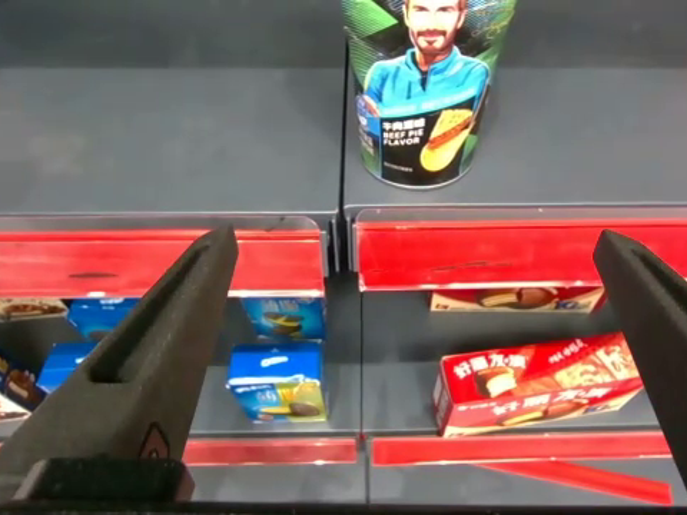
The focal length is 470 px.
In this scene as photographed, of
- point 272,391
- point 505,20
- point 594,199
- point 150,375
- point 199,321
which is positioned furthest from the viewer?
point 272,391

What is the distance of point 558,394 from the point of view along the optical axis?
493 mm

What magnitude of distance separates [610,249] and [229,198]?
202 millimetres

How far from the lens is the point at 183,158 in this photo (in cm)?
28.6

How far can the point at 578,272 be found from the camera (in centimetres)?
25.1

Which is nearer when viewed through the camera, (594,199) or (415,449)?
(594,199)

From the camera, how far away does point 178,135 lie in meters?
0.299

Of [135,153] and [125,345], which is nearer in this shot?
[125,345]

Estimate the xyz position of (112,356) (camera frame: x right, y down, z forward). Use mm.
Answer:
(-40, 17, 85)

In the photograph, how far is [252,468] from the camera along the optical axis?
1.964ft

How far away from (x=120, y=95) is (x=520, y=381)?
450 millimetres

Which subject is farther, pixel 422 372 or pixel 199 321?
pixel 422 372

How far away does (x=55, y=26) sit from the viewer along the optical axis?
38.6 cm

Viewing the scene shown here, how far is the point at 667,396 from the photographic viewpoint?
0.289 feet

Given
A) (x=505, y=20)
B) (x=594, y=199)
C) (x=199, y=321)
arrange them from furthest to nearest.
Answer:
1. (x=594, y=199)
2. (x=505, y=20)
3. (x=199, y=321)

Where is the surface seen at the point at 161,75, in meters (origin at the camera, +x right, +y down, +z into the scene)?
(-0.127, -0.128, 0.338)

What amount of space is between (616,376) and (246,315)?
45.2cm

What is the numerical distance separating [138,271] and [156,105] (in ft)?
0.395

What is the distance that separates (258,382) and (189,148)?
0.285m

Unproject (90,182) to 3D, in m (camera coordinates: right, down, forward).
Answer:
(-0.144, -0.043, 0.280)

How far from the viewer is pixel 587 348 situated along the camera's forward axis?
1.652 ft

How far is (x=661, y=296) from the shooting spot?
0.092 meters

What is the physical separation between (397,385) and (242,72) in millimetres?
414
